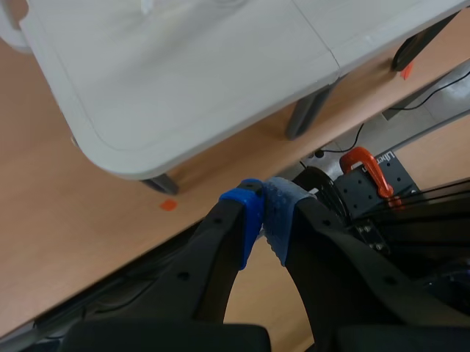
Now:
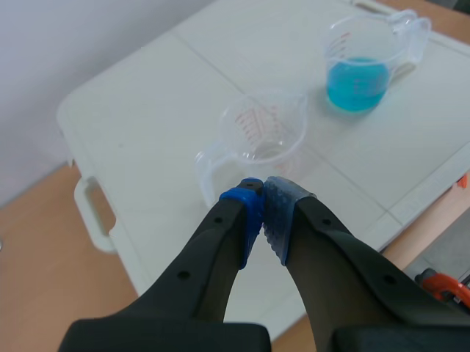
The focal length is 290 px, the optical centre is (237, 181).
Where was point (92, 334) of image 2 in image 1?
on the gripper
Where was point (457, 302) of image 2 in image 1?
[364, 171]
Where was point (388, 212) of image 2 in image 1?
[330, 51]
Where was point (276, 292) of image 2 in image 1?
[202, 108]
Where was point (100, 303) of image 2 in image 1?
[18, 133]
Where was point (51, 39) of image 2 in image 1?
out of view
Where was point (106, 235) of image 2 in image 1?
[13, 25]
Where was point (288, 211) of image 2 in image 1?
on the gripper
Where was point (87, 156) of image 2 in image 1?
out of view
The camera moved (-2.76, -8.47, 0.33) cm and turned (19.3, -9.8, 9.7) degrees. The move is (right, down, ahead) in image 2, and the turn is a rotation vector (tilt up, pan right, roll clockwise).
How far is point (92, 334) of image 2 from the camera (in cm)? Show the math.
Match in image 1: it moves with the camera, so can't triangulate
Depth: about 3.9 cm
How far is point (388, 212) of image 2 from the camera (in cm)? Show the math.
Match in image 1: (330, 51)
Lens distortion: small
Without the rotation = (330, 51) rotated by (-19.3, 9.8, -9.7) degrees = (361, 135)
Disparity in y = 135 - 212 = -77 px
Pixels from centre = 135 - 181 = -46 px
Depth = (focal length * move down - pixels from centre * move ahead) / disparity = (290 * (-8.47) - (-46) * 0.33) / (-77) = (-2456.3 - (-15.18)) / (-77) = -2441.12 / (-77) = 31.7 cm
